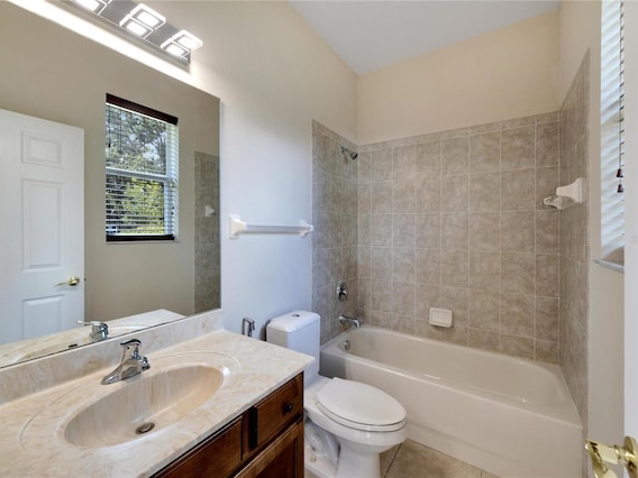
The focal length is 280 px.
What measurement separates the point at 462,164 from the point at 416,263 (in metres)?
0.88

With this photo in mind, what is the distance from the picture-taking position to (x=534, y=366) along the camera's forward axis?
1931 millimetres

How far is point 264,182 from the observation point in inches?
64.0

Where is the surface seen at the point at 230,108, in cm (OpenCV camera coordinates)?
(-46, -68, 141)

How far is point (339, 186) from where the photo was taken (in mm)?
2392

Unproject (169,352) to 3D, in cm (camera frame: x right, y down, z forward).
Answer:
(-60, 45, 108)

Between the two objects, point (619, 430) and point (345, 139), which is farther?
point (345, 139)

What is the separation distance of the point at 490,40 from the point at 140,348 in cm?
294

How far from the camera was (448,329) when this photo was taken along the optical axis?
2.29m

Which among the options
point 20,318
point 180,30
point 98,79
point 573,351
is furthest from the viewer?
point 573,351

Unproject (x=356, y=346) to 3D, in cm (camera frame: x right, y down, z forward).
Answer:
(33, 96, 247)

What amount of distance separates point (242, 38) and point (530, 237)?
225 cm

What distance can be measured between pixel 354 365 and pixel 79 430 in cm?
157

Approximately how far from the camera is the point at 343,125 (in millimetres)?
2448

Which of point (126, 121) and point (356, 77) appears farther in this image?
point (356, 77)

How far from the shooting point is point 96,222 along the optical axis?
94 cm

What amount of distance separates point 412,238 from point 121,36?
2227 mm

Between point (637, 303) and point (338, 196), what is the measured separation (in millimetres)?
2016

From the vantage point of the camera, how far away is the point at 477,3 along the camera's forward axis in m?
1.83

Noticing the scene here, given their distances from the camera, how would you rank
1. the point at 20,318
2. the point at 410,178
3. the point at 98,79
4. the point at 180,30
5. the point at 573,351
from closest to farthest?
the point at 20,318 → the point at 98,79 → the point at 180,30 → the point at 573,351 → the point at 410,178

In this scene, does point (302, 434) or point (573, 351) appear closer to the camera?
point (302, 434)

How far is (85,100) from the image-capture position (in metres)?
0.91

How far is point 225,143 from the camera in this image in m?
1.38
